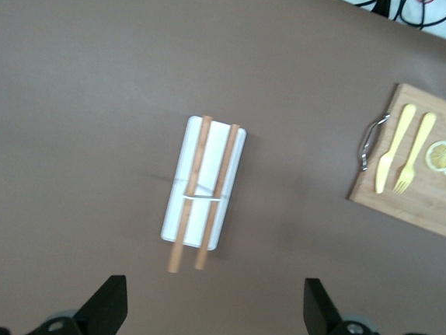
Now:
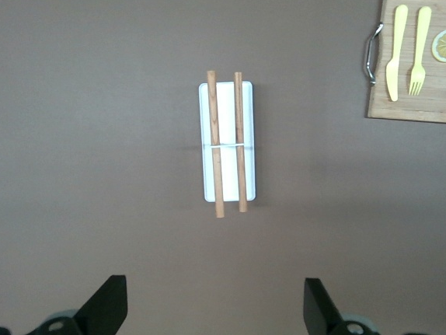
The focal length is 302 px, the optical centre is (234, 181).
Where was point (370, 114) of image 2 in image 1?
[352, 198]
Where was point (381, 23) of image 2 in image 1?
[388, 114]
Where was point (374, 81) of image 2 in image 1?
[365, 167]
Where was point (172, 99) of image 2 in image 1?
[156, 121]
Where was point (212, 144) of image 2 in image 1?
[186, 192]
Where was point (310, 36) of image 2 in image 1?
[318, 103]
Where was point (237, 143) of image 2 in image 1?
[213, 197]
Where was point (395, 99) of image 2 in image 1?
[379, 191]
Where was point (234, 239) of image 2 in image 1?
[180, 284]
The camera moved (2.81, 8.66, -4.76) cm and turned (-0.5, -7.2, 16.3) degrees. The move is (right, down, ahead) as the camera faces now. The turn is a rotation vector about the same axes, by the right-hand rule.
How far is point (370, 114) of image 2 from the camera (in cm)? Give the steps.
Same point in image 1: (352, 198)
Lens distortion: small
Without the rotation = (352, 198) rotated by (0.5, 7.2, -16.3) degrees = (397, 155)
Shift in y = 155 − 114 = 41 px
Pixels from centre = 155 − 181 = -26 px
Depth = (focal length × move down − pixels from centre × move ahead) / shift = (302 × 8.66 − (-26) × (-4.76)) / 41 = (2615.32 − 123.76) / 41 = 2491.56 / 41 = 60.8 cm
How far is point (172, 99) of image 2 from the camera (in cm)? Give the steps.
Same point in image 1: (156, 121)
Lens distortion: small
Without the rotation = (156, 121) rotated by (0.5, 7.2, -16.3) degrees = (181, 138)
Shift in y = 138 − 99 = 39 px
Pixels from centre = 138 − 181 = -43 px
Depth = (focal length × move down − pixels from centre × move ahead) / shift = (302 × 8.66 − (-43) × (-4.76)) / 39 = (2615.32 − 204.68) / 39 = 2410.64 / 39 = 61.8 cm
